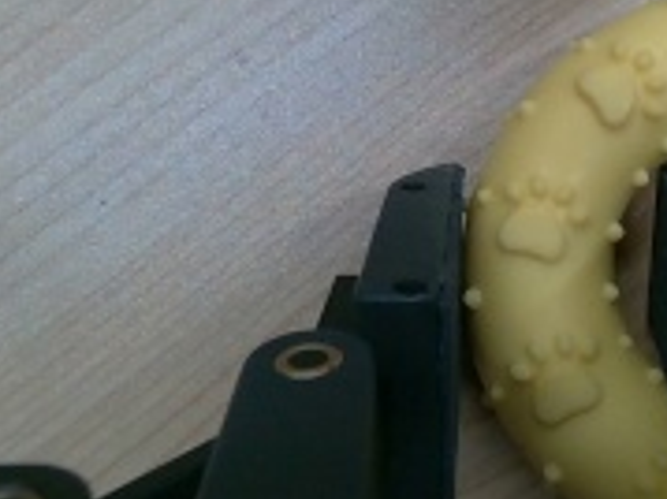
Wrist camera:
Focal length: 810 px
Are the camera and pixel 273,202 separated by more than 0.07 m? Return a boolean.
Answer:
true
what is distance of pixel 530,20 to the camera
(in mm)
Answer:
112 mm
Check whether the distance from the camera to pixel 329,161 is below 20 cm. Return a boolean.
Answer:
true
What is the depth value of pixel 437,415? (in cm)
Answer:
7.5 cm
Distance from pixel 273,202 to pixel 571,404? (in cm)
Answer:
5.5 cm
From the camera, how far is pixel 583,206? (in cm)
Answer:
8.3 cm
